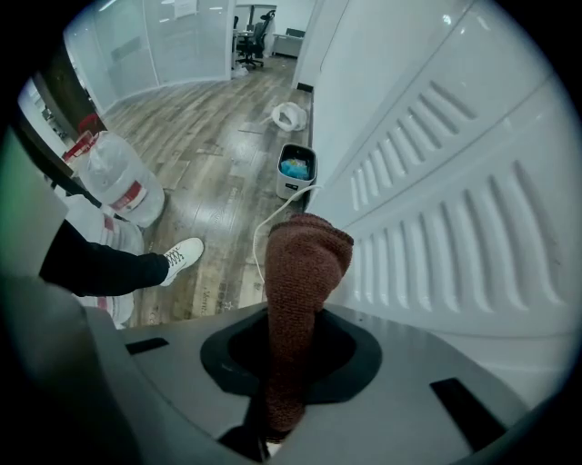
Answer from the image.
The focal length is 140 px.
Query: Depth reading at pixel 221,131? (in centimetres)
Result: 79.2 cm
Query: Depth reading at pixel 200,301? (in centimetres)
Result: 47.9 cm
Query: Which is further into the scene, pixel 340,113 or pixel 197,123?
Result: Pixel 197,123
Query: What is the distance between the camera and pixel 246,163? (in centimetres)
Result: 74.1 cm
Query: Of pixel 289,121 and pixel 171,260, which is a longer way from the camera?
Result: Pixel 289,121
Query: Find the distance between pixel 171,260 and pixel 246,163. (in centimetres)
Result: 63.8 cm
